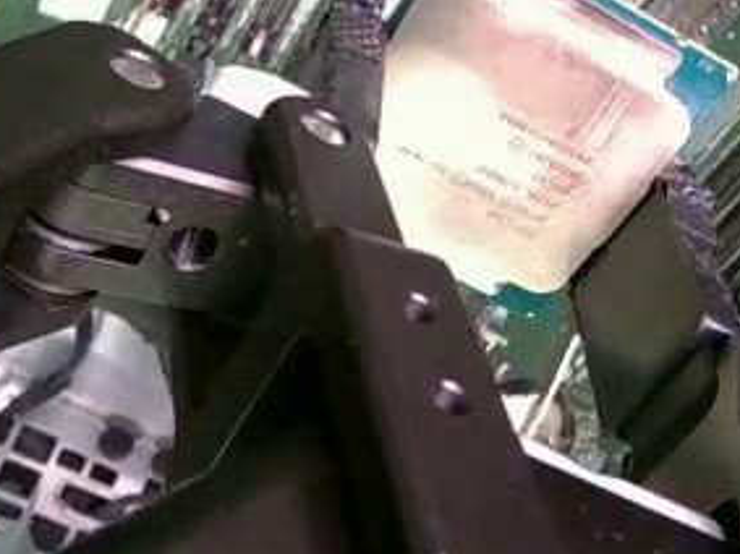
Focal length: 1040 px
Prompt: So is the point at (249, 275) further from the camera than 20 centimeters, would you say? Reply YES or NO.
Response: NO

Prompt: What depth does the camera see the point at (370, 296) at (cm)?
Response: about 8.4 centimeters

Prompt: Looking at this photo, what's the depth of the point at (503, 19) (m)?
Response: about 0.133 meters

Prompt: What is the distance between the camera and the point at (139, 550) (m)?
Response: about 0.065 meters

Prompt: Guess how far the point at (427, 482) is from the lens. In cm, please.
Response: about 6.9 centimeters

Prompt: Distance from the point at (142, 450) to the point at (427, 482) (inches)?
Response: about 10.5 inches

